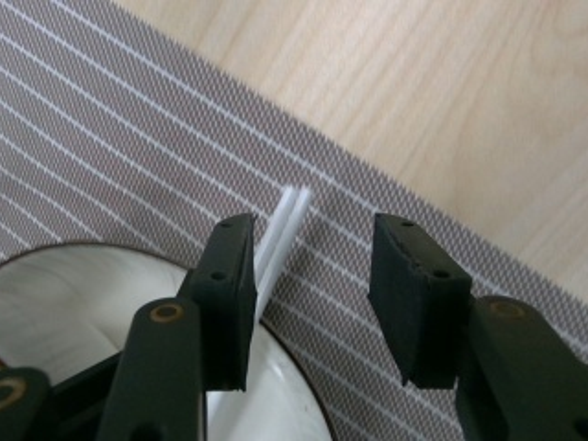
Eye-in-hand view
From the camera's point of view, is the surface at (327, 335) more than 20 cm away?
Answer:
no
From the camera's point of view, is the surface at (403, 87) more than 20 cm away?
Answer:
no
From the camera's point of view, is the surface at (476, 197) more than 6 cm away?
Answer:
yes
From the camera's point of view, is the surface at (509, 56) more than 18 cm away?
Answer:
no
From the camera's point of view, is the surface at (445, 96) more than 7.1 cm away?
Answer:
yes
